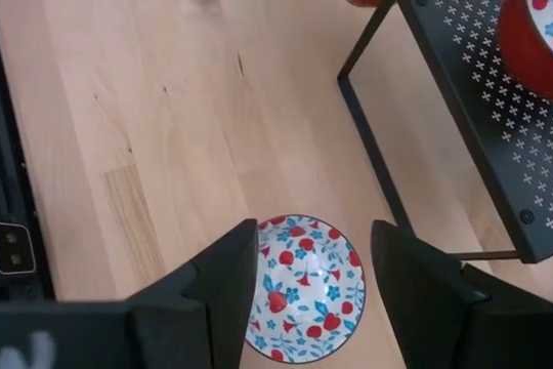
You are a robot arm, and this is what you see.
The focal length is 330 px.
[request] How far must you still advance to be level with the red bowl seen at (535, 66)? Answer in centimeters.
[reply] About 11.7cm along the axis.
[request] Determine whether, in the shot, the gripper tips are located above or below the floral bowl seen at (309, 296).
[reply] In the shot, the gripper tips are above the floral bowl seen at (309, 296).
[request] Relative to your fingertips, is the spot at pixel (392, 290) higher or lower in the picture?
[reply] The spot at pixel (392, 290) is lower in the picture.
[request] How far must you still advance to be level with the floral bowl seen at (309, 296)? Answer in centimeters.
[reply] About 16.7cm along the axis.
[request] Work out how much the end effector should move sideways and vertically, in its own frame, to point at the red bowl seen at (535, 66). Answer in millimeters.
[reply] Move 141mm to the right and 53mm up.
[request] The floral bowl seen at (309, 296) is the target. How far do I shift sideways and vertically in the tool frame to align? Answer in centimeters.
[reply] It's 1.2cm to the right and 16.0cm down.
